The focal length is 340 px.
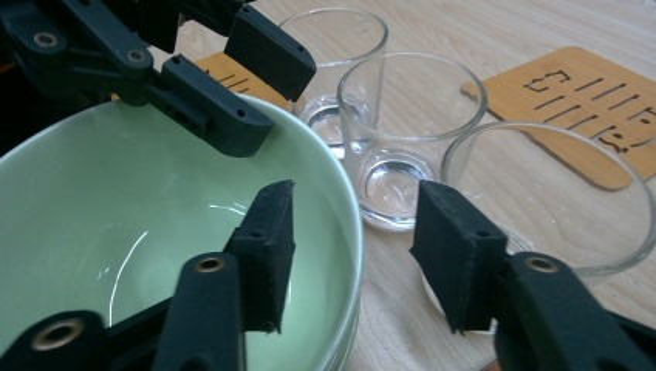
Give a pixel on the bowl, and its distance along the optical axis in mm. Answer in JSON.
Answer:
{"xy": [155, 232], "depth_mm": 152}

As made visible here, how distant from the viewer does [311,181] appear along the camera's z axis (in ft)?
0.413

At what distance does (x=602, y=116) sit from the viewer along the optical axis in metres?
0.264

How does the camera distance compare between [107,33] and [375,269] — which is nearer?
[107,33]

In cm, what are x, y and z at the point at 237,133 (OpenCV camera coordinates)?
(-2.6, -1.5, 9.7)

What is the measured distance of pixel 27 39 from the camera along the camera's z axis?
0.281 feet

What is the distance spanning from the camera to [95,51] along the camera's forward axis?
84 millimetres

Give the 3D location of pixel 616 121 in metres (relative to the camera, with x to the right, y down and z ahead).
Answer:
(0.225, -0.050, 0.259)

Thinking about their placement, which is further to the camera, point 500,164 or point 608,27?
point 608,27

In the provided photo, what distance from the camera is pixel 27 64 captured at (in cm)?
9.1

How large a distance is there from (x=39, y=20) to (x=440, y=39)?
0.350 metres

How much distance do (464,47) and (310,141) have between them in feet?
0.974

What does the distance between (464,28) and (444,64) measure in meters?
0.233

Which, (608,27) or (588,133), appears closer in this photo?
(588,133)

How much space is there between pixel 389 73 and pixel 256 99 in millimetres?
103

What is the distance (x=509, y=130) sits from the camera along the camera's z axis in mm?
151

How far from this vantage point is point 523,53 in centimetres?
33.3

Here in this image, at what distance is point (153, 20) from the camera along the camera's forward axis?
154mm
